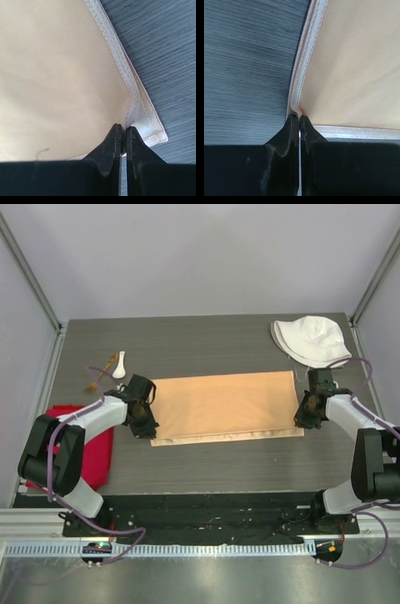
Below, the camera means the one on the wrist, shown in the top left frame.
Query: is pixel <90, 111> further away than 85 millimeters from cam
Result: Yes.
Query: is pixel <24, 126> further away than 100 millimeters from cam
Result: Yes.
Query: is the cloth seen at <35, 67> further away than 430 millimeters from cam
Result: No.
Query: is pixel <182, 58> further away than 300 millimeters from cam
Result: No.
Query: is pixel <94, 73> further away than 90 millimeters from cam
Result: Yes.
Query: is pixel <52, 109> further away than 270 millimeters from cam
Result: No.
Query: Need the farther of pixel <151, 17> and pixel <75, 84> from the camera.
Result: Pixel <75, 84>.
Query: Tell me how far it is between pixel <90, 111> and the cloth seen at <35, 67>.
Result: 54 millimeters.
